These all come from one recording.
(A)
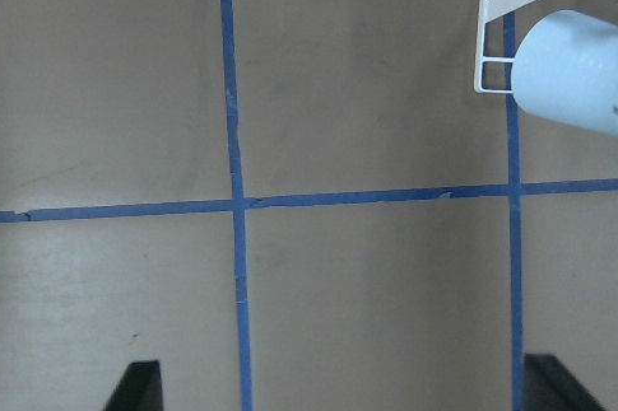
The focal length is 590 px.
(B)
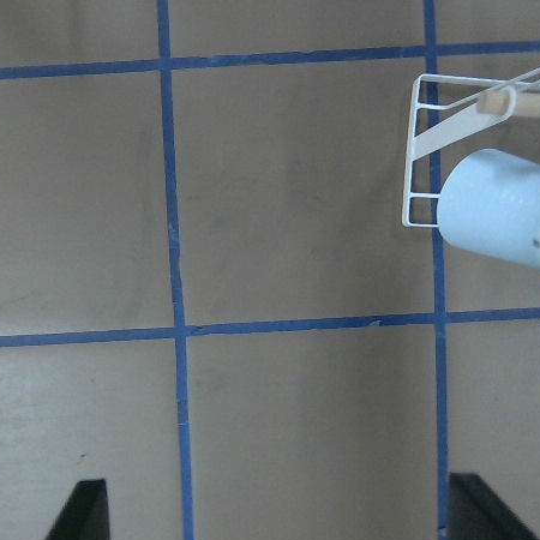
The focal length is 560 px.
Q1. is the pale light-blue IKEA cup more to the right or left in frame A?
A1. Right

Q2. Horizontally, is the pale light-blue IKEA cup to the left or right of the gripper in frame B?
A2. Right

